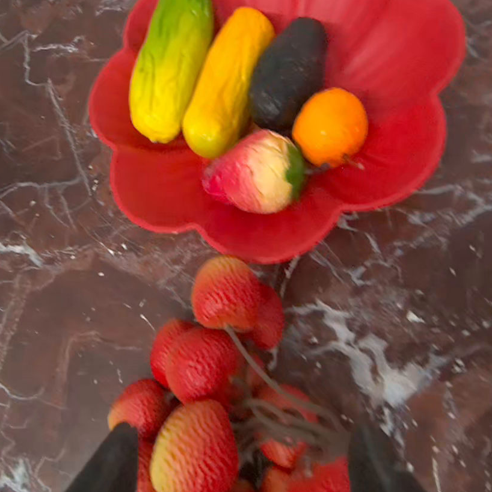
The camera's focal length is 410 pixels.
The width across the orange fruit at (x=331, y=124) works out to 4.6 centimetres.
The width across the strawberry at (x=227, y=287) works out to 3.6 centimetres.
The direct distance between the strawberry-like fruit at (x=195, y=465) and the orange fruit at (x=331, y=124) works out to 18.7 centimetres.
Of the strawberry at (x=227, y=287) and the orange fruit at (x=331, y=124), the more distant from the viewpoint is the orange fruit.
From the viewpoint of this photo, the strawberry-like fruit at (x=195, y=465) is 17.3 centimetres away.
